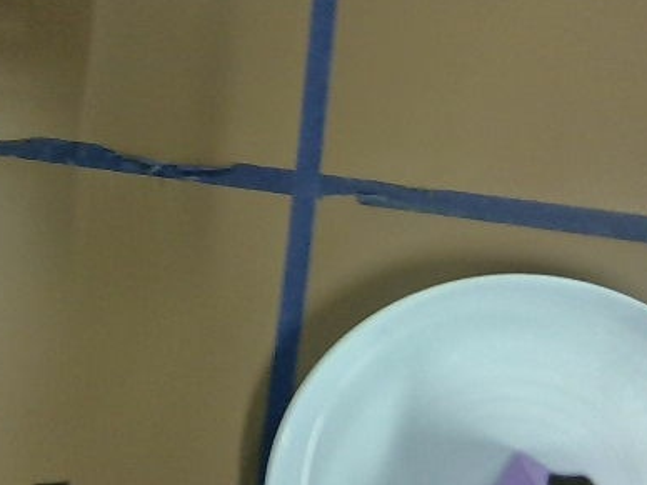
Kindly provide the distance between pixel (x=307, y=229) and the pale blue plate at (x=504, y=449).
4 inches.
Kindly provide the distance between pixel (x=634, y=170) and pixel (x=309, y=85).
5 inches.
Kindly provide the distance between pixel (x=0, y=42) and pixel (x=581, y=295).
10 inches.
